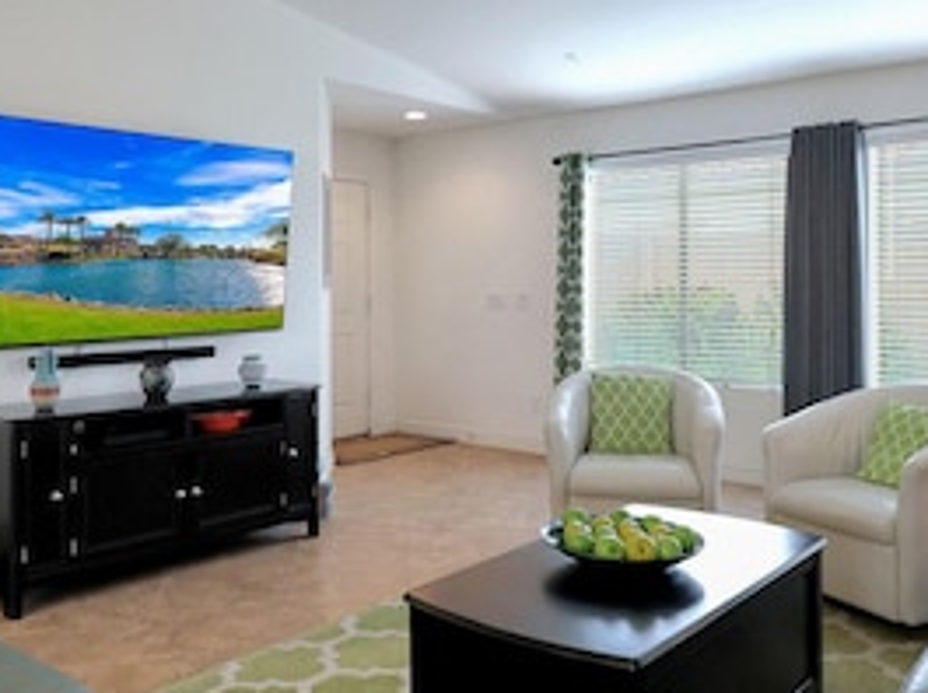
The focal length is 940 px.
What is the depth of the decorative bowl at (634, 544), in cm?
221.3
